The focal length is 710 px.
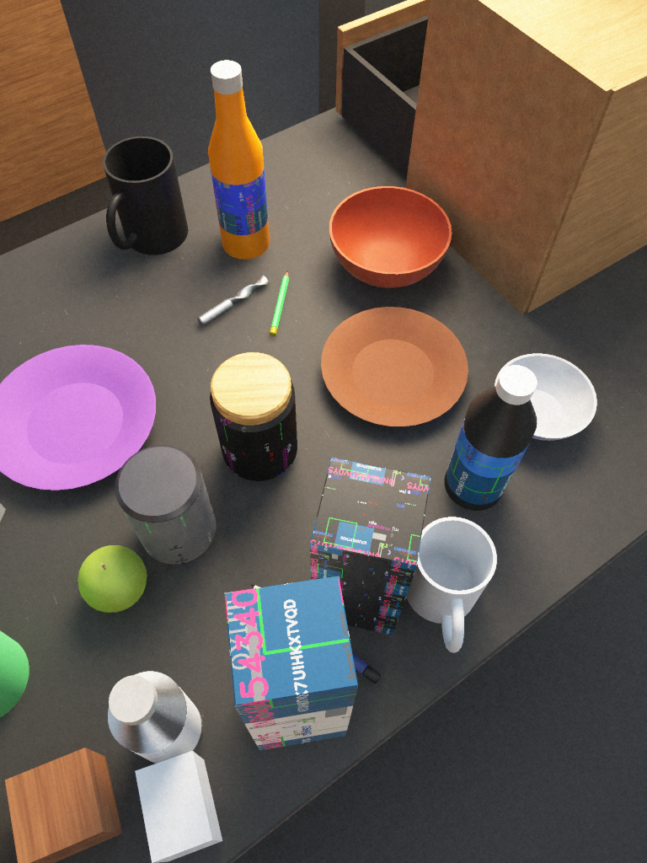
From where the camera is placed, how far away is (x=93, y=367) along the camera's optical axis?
0.786m

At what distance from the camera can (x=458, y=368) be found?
78.4 centimetres

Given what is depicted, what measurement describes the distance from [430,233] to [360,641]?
1.639ft

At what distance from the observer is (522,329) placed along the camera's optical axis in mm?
833

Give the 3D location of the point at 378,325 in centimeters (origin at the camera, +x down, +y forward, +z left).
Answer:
(-12.2, 81.9, -6.4)

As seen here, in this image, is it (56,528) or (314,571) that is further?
(56,528)

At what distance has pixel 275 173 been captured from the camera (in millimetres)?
966

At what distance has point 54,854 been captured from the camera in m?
0.517

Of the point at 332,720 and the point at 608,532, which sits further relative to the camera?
the point at 608,532

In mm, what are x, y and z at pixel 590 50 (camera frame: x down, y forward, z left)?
(-336, 627, -235)

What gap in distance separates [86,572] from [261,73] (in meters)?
2.319

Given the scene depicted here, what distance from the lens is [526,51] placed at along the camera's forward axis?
2.122 ft

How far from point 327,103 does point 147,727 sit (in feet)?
5.916

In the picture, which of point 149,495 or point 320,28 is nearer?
point 149,495

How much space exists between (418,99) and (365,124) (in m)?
0.169

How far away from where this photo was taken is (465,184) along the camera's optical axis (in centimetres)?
81.4

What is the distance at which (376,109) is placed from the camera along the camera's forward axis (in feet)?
3.046
